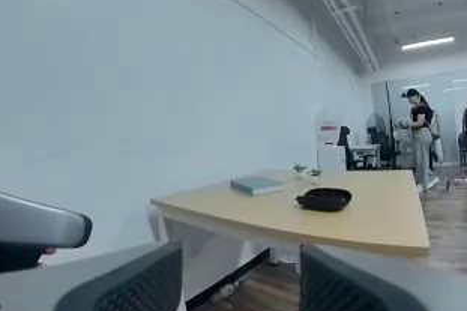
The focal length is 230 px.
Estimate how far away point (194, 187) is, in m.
1.28
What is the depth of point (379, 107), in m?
5.40
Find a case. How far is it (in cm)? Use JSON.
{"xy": [325, 199], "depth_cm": 65.5}
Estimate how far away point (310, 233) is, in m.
0.52
